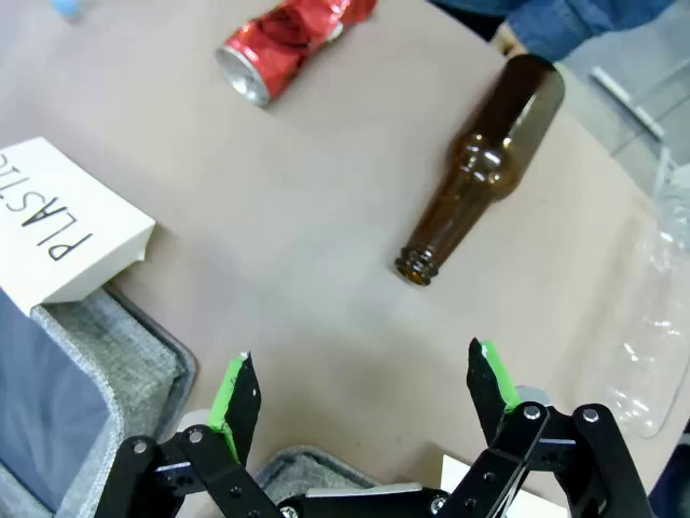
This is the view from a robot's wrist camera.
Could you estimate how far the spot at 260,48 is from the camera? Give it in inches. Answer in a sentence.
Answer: The camera's distance to the spot at 260,48 comes out to 8.3 inches.
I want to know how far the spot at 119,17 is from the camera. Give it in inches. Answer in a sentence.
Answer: The z-distance from the camera to the spot at 119,17 is 9.0 inches.
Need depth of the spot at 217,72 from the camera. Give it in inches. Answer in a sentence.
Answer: Relative to the camera, the spot at 217,72 sits at a depth of 9.6 inches.
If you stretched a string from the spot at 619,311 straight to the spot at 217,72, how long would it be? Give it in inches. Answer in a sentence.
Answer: distance from the spot at 619,311 to the spot at 217,72 is roughly 14.1 inches
